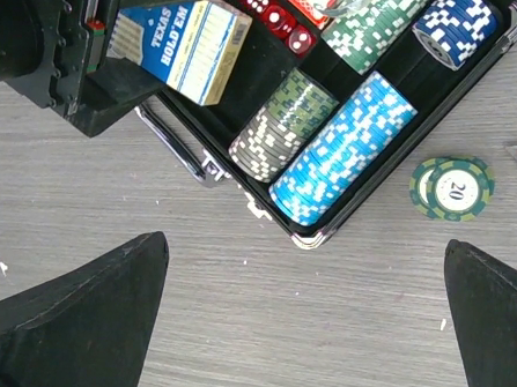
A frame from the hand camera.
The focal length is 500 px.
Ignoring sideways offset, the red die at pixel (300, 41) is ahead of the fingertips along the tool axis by 223 millimetres.
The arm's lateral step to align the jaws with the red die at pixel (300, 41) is 6 millimetres to the left.
